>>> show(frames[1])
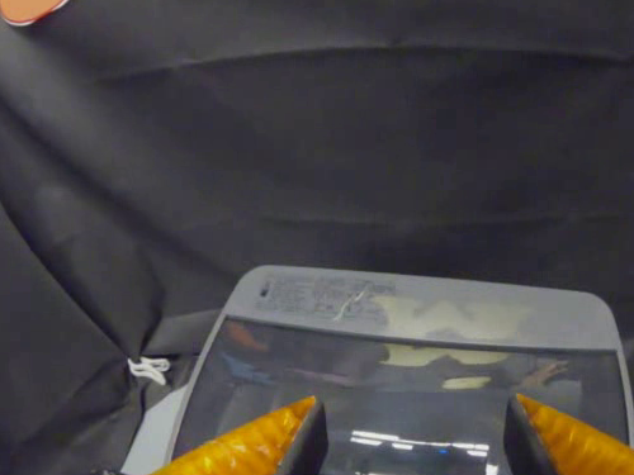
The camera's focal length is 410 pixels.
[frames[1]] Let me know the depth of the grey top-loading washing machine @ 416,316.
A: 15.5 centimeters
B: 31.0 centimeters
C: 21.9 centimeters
B: 31.0 centimeters
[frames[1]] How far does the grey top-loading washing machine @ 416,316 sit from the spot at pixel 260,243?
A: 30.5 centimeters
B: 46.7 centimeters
B: 46.7 centimeters
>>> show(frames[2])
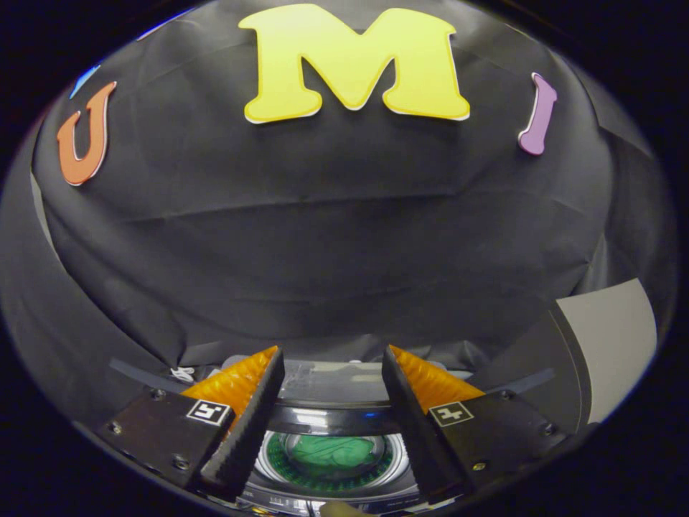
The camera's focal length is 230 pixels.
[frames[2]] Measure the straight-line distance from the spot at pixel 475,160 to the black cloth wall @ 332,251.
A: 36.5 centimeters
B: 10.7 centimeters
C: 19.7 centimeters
A: 36.5 centimeters
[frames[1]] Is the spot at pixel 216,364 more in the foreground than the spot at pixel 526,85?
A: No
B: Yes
B: Yes
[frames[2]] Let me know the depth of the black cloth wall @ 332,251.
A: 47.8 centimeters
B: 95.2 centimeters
A: 47.8 centimeters
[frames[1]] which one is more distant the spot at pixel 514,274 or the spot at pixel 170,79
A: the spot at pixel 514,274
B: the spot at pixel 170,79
A: the spot at pixel 514,274
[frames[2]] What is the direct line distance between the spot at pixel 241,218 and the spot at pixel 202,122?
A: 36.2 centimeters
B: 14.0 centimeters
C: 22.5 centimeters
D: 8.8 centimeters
C: 22.5 centimeters
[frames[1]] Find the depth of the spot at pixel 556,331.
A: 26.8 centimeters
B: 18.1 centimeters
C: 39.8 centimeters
A: 26.8 centimeters
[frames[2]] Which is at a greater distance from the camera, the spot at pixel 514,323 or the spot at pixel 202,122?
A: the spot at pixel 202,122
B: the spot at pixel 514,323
B: the spot at pixel 514,323
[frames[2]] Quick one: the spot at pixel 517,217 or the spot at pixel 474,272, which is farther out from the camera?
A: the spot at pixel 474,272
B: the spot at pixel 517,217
A: the spot at pixel 474,272
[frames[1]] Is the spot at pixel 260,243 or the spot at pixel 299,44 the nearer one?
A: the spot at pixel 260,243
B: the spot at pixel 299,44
B: the spot at pixel 299,44
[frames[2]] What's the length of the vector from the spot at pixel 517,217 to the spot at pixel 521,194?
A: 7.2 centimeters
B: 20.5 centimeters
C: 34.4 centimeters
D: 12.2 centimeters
A: 7.2 centimeters
